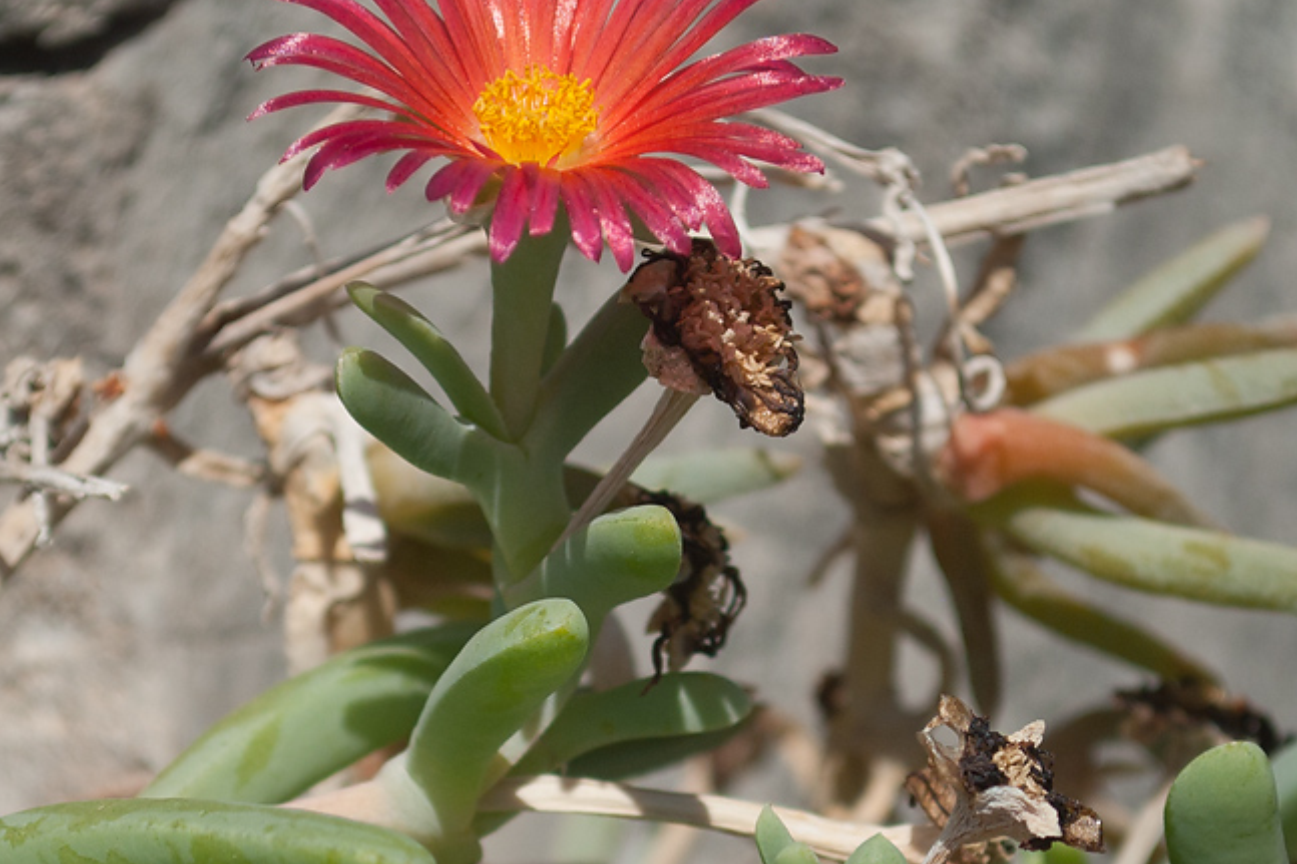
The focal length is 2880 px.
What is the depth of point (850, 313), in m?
0.236
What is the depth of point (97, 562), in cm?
26.9
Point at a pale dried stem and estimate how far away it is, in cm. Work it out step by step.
Location: (664, 812)
Edge pixels: (303, 800), (911, 830)
Apparent span = sqrt((911 - 303)^2 + (830 - 800)^2) = 609 px
True span ≈ 4.4 cm
Distance = focal length * true span / apparent span = 2880 * 4.4 / 609 = 20.8 cm
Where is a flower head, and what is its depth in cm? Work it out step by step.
Location: (552, 71)
Edge pixels: (259, 47), (836, 83)
Apparent span = sqrt((836 - 259)^2 + (83 - 47)^2) = 578 px
True span ≈ 3.9 cm
Distance = focal length * true span / apparent span = 2880 * 3.9 / 578 = 19.4 cm
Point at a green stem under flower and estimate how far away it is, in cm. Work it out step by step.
Location: (524, 323)
Edge pixels: (508, 436), (562, 211)
Apparent span = sqrt((562 - 508)^2 + (436 - 211)^2) = 231 px
True span ≈ 1.6 cm
Distance = focal length * true span / apparent span = 2880 * 1.6 / 231 = 19.9 cm
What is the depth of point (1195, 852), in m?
0.193
